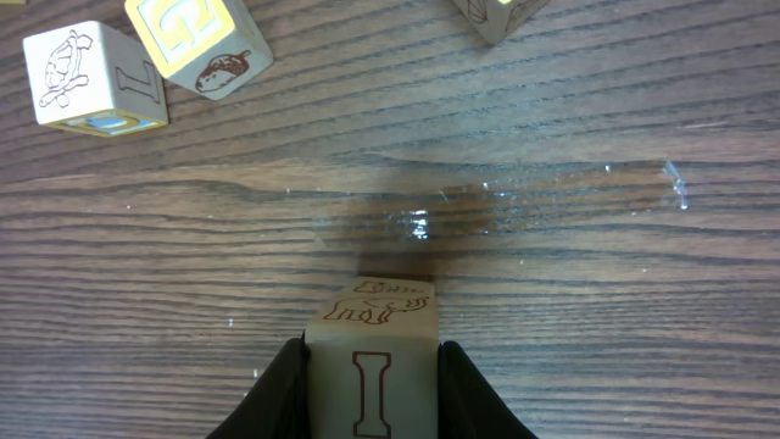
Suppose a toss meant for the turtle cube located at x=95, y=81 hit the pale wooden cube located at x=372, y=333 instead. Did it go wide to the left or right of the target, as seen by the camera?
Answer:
right
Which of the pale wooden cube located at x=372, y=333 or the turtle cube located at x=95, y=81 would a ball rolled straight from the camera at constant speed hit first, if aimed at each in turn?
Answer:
the pale wooden cube
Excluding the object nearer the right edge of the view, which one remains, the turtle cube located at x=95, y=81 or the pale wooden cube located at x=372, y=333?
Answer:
the turtle cube
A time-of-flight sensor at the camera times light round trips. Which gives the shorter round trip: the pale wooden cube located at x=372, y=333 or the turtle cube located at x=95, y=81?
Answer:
the pale wooden cube
